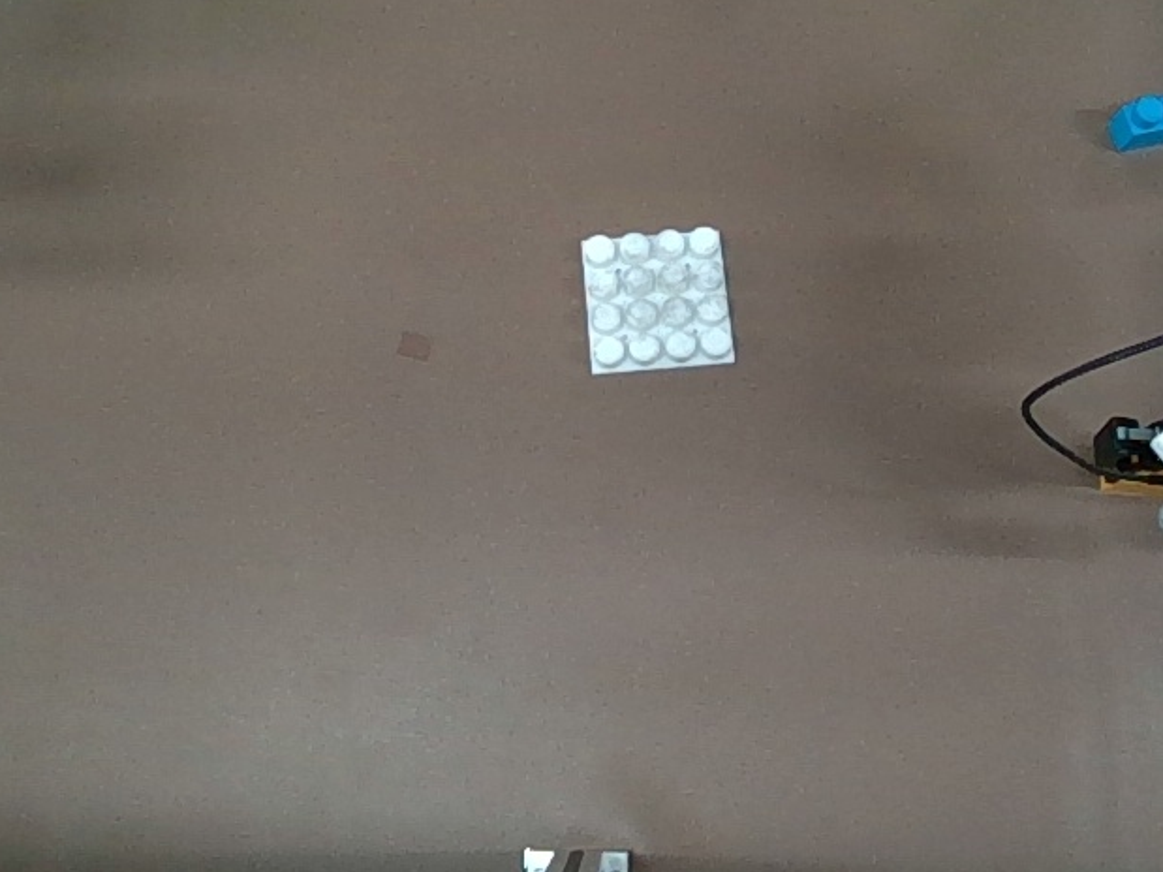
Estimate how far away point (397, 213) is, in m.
1.153
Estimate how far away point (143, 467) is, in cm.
107.4
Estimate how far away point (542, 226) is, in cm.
114.9
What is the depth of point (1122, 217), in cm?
114.7
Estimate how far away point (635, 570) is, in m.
1.046
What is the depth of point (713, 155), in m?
1.172
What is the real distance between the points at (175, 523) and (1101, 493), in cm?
80.1
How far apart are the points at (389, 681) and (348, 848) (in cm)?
13.0
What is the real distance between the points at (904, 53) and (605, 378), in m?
0.442
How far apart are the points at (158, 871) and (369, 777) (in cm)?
17.6
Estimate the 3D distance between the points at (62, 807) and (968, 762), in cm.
73.1
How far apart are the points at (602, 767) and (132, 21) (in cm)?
84.0
